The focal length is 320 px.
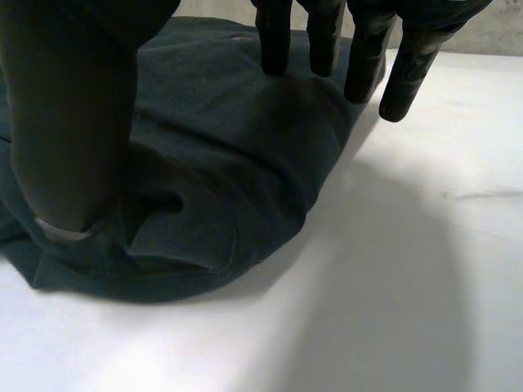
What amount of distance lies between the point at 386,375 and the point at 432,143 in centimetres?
17.1

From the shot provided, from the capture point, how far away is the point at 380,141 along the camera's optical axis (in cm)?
22.1

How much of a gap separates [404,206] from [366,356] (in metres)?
0.081

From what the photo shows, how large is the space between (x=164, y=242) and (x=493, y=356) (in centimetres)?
10.3

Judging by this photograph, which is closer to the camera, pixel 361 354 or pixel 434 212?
pixel 361 354

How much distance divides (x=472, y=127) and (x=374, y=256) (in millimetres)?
176

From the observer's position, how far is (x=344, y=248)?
0.132m

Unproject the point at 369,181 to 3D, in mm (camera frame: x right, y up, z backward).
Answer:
(61, 7, -177)

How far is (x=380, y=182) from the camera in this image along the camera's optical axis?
0.176m

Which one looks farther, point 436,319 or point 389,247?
point 389,247

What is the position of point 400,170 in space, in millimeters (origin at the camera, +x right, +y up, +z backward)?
(83, 13, -186)

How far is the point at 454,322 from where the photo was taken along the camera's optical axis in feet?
0.343

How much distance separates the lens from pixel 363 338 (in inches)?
4.04

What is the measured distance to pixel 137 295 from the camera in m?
0.116

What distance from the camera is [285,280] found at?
120mm

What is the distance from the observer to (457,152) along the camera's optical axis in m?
0.204

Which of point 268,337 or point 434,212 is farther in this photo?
point 434,212
